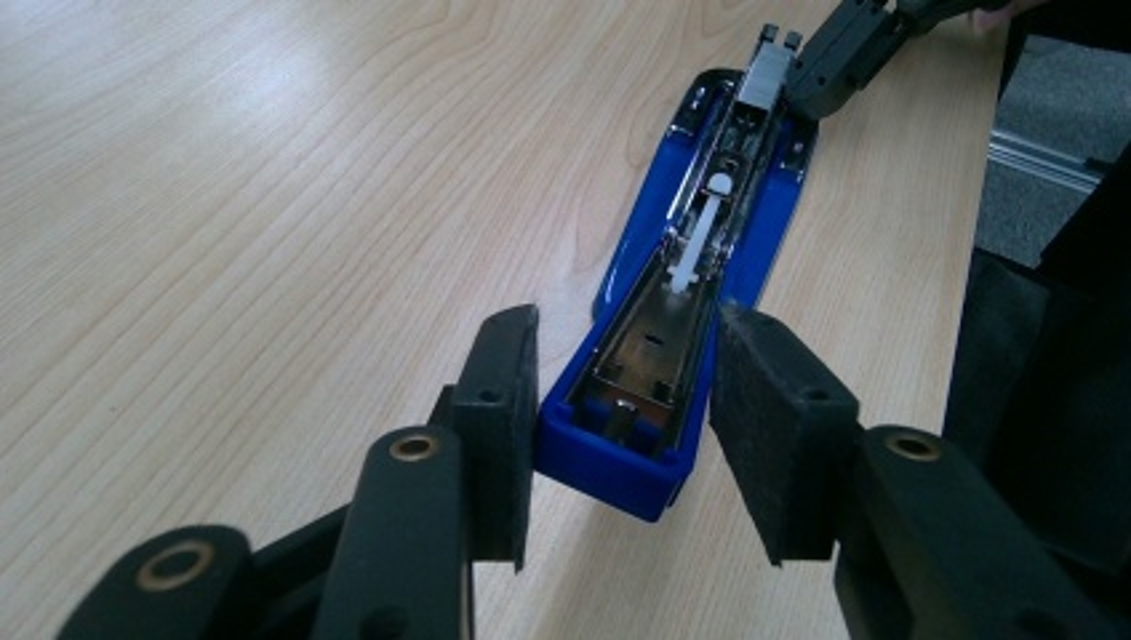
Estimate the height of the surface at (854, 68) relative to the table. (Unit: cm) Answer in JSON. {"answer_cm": 4.2}
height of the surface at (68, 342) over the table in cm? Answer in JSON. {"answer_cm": 0.0}
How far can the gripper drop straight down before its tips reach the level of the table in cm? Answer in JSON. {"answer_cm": 6.9}
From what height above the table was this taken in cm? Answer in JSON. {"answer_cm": 16.9}
